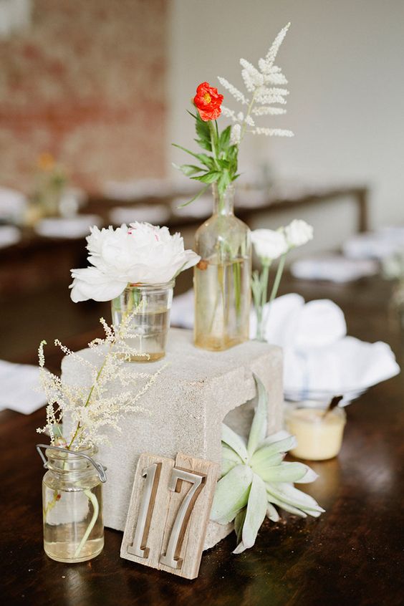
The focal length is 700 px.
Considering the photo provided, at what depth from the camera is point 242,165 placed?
25.5 feet

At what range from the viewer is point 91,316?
10.6ft

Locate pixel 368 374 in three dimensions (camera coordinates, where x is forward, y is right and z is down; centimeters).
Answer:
(138, 33, 14)

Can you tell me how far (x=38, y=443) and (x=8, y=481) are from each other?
15cm

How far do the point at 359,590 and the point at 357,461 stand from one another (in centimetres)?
40

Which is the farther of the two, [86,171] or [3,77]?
[86,171]

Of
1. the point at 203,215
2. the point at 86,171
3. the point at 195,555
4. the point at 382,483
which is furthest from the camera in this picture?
the point at 86,171

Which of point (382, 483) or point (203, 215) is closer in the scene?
point (382, 483)

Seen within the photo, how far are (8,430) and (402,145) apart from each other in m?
6.56

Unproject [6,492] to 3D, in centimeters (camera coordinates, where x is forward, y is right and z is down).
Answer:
(114, -32, 31)

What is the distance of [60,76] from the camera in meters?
6.69

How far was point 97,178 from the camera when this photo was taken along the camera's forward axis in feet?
24.1

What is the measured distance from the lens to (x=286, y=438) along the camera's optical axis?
1016mm

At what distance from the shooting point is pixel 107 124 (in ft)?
24.1

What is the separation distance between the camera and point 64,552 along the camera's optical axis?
94cm

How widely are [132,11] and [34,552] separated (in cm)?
745

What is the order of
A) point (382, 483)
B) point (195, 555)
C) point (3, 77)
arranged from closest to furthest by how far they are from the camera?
point (195, 555), point (382, 483), point (3, 77)

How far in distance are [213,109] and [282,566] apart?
63cm

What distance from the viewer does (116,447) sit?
1.01 m

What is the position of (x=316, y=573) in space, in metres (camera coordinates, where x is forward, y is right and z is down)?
(0.93, 0.15, 0.36)

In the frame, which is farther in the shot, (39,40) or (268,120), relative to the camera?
(268,120)

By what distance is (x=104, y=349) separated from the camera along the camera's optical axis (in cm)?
106

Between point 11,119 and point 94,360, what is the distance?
18.8 ft
